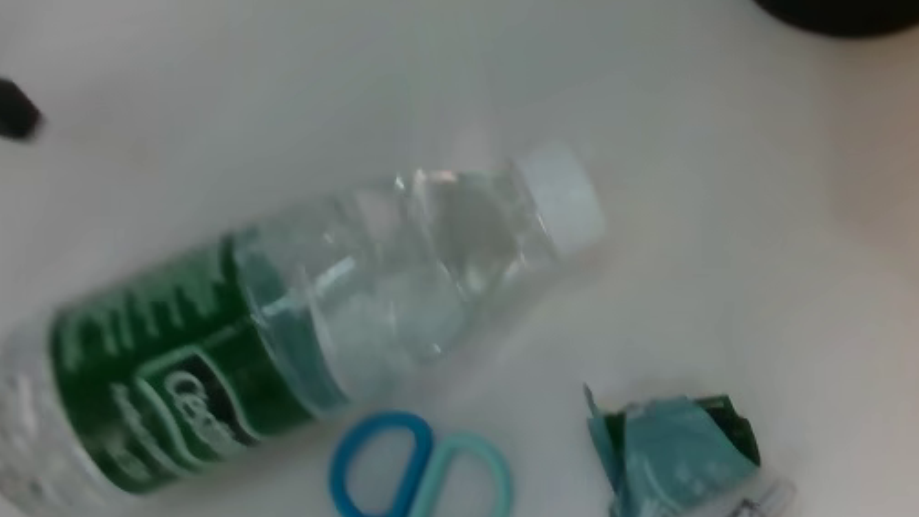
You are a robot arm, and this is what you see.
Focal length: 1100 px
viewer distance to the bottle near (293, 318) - 292 millimetres
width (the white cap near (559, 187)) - 17 millimetres
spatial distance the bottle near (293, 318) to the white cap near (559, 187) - 83 millimetres
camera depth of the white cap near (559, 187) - 316 millimetres
